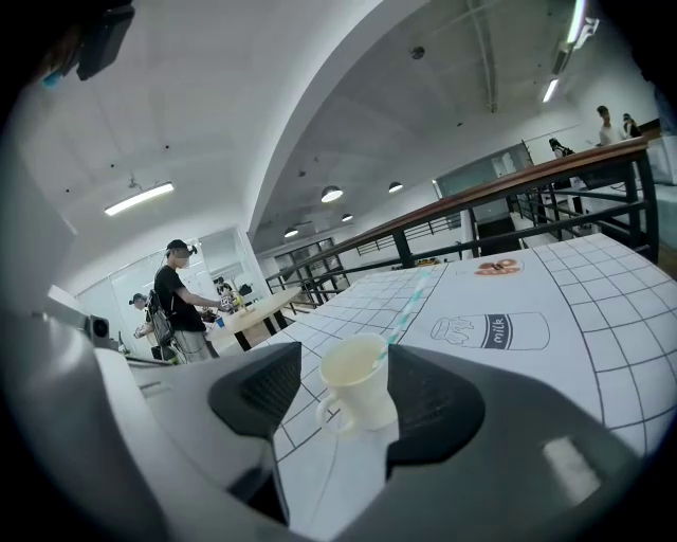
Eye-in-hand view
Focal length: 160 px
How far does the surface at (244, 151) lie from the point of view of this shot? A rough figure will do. Roughly 205 centimeters from the viewpoint.
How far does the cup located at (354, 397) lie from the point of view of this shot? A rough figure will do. Roughly 13 centimeters from the viewpoint.
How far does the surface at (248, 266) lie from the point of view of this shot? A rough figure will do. Roughly 322 centimeters from the viewpoint.
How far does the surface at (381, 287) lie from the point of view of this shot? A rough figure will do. Roughly 59 centimeters from the viewpoint.
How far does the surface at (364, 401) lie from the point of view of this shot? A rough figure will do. Roughly 13 centimeters from the viewpoint.
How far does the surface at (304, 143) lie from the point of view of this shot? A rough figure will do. Roughly 274 centimeters from the viewpoint.
